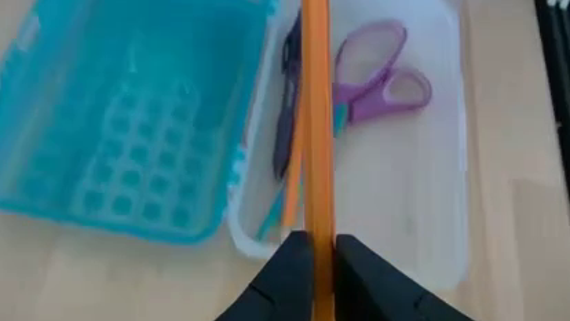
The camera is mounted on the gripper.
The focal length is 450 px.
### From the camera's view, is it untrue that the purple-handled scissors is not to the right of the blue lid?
yes

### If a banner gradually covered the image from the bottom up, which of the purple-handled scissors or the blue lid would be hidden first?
the blue lid

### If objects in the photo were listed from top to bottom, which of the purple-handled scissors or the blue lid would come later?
the blue lid

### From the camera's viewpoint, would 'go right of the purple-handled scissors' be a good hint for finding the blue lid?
no

